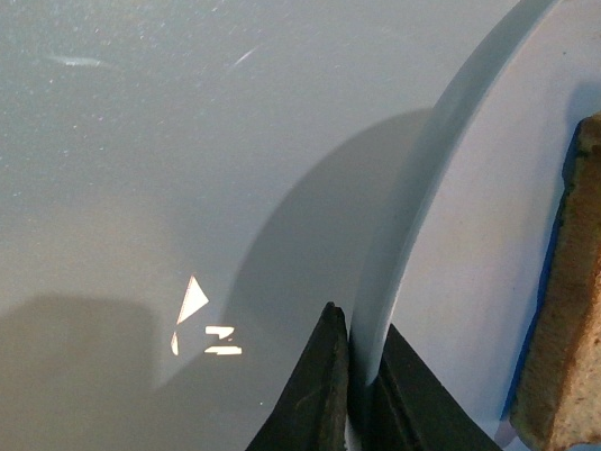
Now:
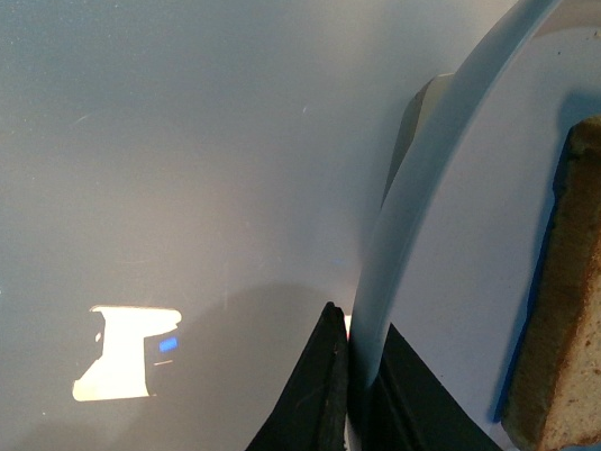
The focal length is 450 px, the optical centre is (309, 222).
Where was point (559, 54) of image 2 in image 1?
moved
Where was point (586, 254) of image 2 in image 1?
moved
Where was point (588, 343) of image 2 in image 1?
moved
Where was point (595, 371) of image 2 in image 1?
moved
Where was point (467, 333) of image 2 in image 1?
moved
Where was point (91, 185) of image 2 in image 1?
hidden
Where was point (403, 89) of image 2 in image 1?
out of view
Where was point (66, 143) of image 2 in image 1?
hidden
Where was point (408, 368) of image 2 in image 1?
on the gripper
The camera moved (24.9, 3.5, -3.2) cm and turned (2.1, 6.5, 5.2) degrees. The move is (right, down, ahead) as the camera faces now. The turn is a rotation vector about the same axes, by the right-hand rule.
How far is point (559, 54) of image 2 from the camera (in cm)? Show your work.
Match in image 1: it moved, so can't triangulate
Depth by eye ~ 12.1 cm
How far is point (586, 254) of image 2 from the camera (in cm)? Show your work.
Match in image 1: it moved, so can't triangulate
Depth by eye ~ 13.1 cm
